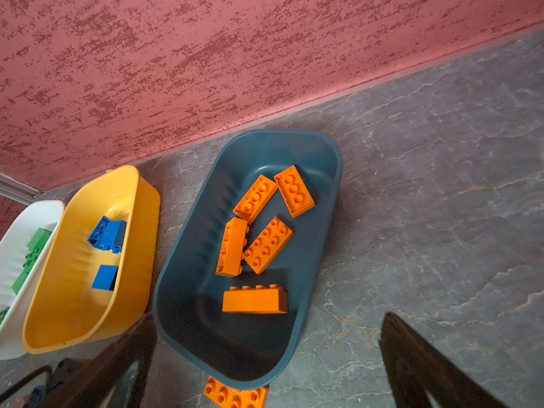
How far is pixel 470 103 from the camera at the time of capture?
0.282 m

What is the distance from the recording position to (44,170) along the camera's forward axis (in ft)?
1.809

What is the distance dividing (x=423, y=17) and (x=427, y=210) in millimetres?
244

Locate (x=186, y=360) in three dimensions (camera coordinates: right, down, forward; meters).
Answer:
(-0.102, 0.172, 0.272)

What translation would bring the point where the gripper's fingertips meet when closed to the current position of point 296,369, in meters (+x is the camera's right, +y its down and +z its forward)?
(0.028, 0.103, 0.135)

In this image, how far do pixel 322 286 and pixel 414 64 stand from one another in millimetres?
337

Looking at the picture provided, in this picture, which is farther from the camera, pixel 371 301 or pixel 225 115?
pixel 225 115

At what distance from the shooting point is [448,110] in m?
0.288

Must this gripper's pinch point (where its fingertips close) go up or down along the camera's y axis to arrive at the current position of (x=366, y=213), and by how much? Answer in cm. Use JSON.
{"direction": "up", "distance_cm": 3.9}

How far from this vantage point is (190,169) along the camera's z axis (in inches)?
16.37

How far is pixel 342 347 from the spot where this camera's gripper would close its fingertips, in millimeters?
168

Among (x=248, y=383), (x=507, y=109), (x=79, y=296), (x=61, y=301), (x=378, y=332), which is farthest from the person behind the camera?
(x=79, y=296)

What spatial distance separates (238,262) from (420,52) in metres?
0.384

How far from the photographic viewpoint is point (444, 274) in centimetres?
22.2

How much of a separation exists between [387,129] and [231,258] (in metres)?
0.255

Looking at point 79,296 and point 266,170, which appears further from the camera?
point 79,296

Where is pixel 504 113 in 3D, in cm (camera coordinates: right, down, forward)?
(26.0, -9.5, 26.4)

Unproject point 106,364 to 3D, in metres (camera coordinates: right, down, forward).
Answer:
(-0.051, 0.047, 0.070)

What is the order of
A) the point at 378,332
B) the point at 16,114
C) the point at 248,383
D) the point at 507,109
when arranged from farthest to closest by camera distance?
the point at 16,114, the point at 507,109, the point at 378,332, the point at 248,383

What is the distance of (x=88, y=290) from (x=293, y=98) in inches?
18.02

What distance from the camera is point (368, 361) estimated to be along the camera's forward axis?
0.214 m

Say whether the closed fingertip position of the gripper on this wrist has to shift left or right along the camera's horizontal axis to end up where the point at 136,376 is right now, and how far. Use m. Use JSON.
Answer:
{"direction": "left", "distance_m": 0.046}

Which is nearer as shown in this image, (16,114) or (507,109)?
(507,109)

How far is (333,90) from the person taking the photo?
0.386 m

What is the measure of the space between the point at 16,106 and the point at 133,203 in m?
0.314

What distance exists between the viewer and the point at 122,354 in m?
0.077

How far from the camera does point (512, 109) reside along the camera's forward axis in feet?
0.861
